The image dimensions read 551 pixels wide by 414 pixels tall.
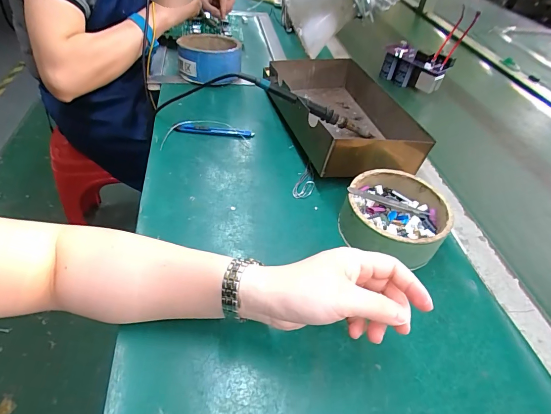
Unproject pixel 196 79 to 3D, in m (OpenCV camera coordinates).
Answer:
(-0.157, -0.251, 0.661)

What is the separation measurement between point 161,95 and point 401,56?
0.523 meters

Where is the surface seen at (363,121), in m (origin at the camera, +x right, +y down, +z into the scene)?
(0.159, -0.154, 0.606)

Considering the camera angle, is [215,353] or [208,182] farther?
[208,182]

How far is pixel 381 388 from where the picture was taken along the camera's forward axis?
0.296 m

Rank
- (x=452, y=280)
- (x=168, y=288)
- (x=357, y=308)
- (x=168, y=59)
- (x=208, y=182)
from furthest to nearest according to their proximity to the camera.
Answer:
(x=168, y=59), (x=208, y=182), (x=452, y=280), (x=168, y=288), (x=357, y=308)

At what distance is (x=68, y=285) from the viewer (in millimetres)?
293

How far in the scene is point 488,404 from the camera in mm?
294

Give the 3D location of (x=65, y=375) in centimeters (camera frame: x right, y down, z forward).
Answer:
(-60.5, 48.5, 96.6)

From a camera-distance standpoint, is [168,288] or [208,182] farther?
[208,182]

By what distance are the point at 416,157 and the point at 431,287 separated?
195mm

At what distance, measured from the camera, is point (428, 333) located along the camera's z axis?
13.21 inches

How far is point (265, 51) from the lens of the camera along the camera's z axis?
3.199ft

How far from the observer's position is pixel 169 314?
295mm

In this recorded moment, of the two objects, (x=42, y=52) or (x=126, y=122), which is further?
(x=126, y=122)

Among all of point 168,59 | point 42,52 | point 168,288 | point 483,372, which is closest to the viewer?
point 168,288

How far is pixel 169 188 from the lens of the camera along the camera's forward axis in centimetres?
44.5

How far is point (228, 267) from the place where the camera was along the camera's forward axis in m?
0.276

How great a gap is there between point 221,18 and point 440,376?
3.190 feet

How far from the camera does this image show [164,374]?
0.290 meters

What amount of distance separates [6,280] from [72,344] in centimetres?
94.2

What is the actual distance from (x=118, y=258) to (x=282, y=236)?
0.187 metres

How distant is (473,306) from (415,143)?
8.65 inches
